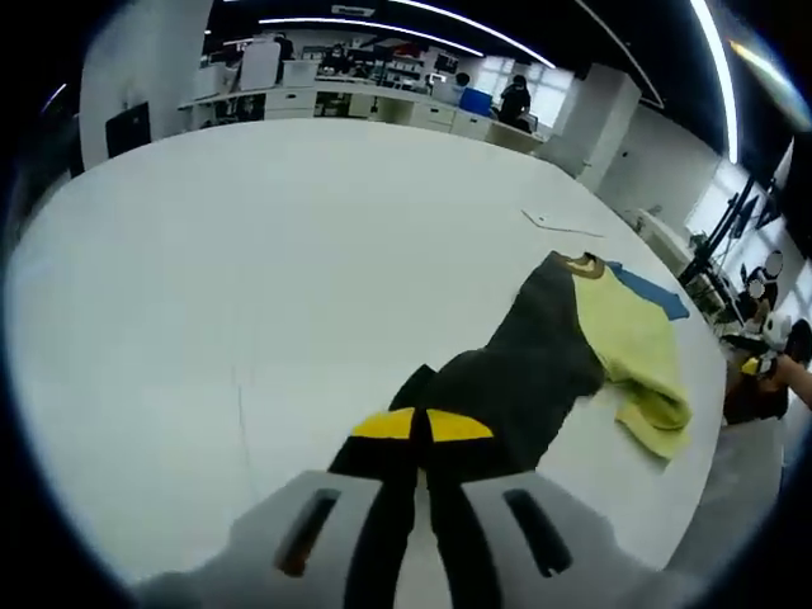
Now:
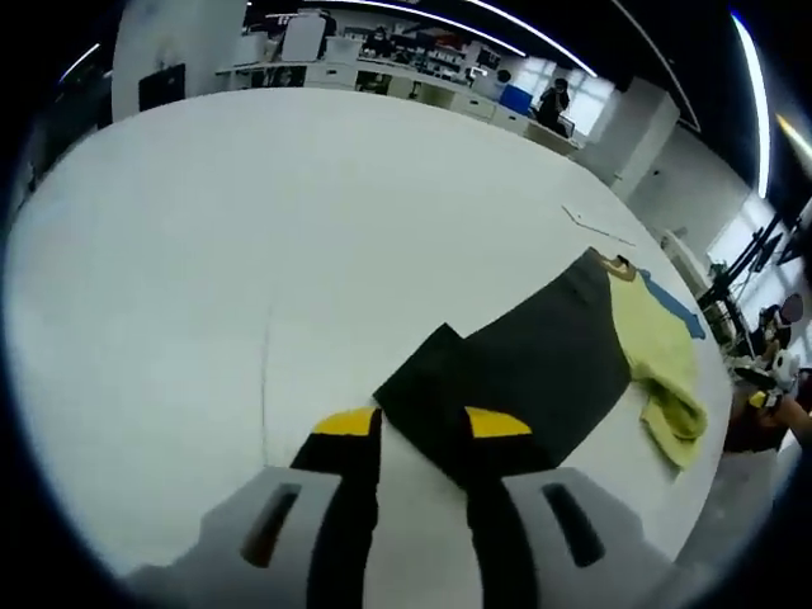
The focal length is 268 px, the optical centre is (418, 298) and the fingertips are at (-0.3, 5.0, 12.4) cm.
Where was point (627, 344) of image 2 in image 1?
[597, 345]
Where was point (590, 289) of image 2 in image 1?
[554, 296]
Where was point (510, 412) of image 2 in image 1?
[471, 415]
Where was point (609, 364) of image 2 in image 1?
[577, 370]
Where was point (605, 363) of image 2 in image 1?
[573, 369]
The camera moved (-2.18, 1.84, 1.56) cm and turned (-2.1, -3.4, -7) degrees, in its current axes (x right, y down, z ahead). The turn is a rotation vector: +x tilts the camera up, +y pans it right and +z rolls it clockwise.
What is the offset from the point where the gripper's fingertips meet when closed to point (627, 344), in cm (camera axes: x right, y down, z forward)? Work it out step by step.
Same point in image 1: (597, 345)
Lens distortion: too large to triangulate
Estimated depth ~ 23.5 cm
Right of the camera ~ 24.1 cm
Down from the camera ~ 5.3 cm
Offset = (right, down, depth) - fingertips = (24.1, 5.3, 23.5) - (-0.3, 5.0, 12.4) = (24.4, 0.3, 11.1) cm
Between the fingers? no
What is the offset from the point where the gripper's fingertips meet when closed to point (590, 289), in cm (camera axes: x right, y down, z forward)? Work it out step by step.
Same point in image 1: (554, 296)
Lens distortion: too large to triangulate
Estimated depth ~ 27.6 cm
Right of the camera ~ 21.0 cm
Down from the camera ~ -1.0 cm
Offset = (right, down, depth) - fingertips = (21.0, -1.0, 27.6) - (-0.3, 5.0, 12.4) = (21.3, -6.0, 15.2) cm
Between the fingers? no
